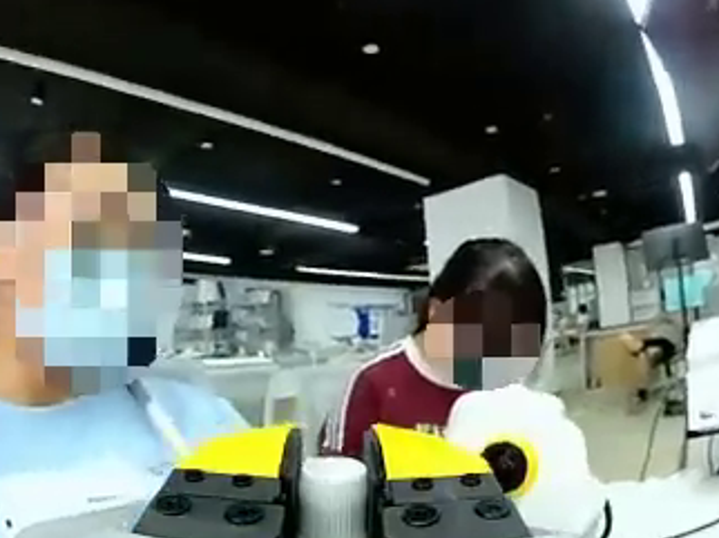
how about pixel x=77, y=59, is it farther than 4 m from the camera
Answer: no
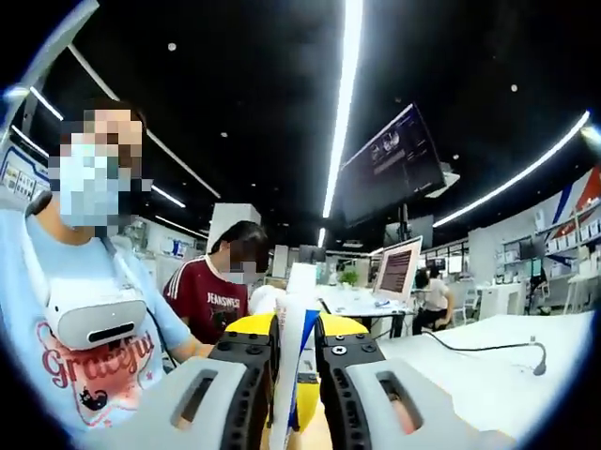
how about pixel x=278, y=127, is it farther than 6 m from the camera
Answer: no
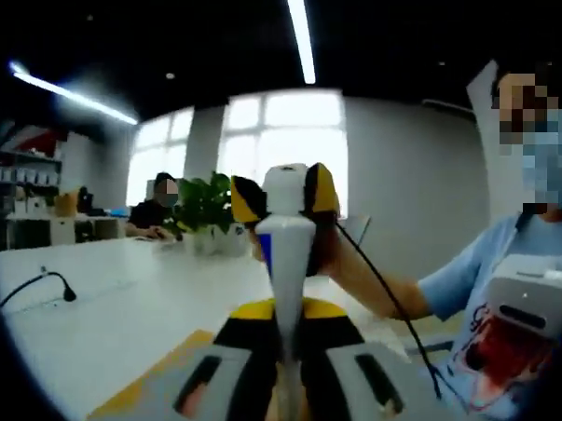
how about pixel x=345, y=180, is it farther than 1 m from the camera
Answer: yes
